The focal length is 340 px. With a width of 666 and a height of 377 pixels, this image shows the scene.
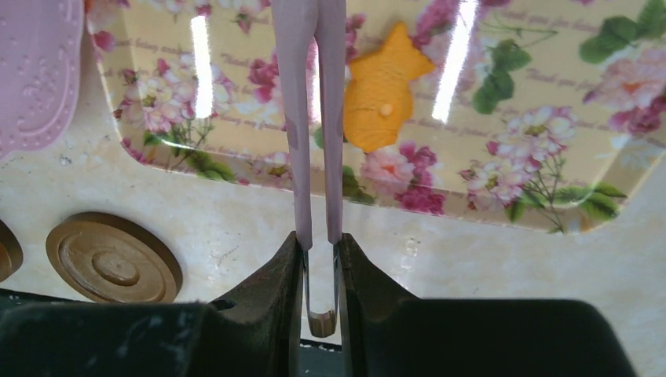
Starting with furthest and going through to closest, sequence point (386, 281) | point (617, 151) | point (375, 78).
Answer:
1. point (617, 151)
2. point (375, 78)
3. point (386, 281)

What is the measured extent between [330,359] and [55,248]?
10.12 inches

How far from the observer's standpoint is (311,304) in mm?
288

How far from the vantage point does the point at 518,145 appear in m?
0.19

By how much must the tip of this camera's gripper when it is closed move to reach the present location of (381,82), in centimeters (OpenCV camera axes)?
(2.7, -7.2, 1.3)

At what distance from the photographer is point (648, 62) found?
160 millimetres

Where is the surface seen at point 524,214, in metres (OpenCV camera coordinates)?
(0.117, 0.015, 0.206)

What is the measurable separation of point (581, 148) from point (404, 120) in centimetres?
10.3

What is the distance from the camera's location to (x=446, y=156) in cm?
19.8

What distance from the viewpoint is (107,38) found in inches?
6.87

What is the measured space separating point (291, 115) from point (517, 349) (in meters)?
0.10

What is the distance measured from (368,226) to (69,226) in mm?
230

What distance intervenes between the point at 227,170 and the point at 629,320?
319mm

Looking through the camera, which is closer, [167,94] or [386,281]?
[386,281]

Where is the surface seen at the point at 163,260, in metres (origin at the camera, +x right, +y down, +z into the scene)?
(-0.135, 0.056, 0.270)

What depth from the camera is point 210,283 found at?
293mm

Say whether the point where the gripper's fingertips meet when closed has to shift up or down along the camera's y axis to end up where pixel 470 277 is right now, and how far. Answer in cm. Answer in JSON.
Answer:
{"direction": "down", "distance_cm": 4.5}

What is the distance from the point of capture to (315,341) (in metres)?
0.32

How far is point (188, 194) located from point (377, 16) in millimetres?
171

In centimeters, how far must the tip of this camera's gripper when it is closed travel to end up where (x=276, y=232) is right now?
11.0

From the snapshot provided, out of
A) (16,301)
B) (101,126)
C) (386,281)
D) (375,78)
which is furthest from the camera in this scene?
(16,301)

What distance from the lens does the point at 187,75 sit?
18.9 cm

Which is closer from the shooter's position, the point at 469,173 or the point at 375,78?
the point at 375,78

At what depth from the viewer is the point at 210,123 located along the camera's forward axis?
0.20 metres

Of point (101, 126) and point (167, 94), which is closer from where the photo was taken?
point (167, 94)

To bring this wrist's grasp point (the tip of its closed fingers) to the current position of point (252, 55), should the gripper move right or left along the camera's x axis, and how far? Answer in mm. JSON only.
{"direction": "left", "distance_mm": 39}

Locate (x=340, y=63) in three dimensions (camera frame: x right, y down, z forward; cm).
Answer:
(0.2, -4.2, 11.2)
